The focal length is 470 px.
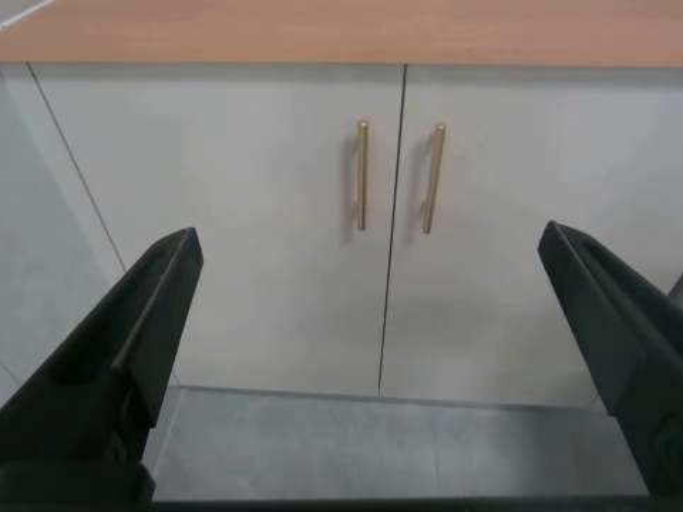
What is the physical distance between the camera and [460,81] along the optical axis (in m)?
0.451

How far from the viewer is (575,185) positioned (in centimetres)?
53.3

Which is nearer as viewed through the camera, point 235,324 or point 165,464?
point 235,324

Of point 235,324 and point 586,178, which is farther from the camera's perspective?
point 235,324

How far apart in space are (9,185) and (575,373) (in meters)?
0.885

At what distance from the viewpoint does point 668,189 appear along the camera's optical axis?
53.1cm

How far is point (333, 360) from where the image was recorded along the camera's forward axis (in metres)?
0.820

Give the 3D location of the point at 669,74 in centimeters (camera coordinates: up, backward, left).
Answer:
(17.1, -43.5, -30.9)

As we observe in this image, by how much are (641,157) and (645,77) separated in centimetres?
9.6

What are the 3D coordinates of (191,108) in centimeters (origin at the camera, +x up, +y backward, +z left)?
(15.6, -48.8, 16.0)

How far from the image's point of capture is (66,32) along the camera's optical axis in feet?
1.488

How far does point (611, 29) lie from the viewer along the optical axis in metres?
0.466

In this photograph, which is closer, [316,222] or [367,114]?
[367,114]

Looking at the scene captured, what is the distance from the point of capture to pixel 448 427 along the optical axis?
0.962 m

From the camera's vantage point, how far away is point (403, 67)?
1.458 feet

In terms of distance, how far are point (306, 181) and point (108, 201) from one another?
0.852 ft

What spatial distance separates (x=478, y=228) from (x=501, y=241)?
40mm

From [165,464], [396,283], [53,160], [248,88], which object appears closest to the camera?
[248,88]

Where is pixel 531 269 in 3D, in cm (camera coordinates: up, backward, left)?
(-1.8, -63.3, -25.8)

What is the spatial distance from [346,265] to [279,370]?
1.023 feet

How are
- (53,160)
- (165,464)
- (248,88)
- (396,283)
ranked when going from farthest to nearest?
(165,464), (396,283), (53,160), (248,88)

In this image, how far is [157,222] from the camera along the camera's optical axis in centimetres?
60.6

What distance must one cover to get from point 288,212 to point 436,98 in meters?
0.225
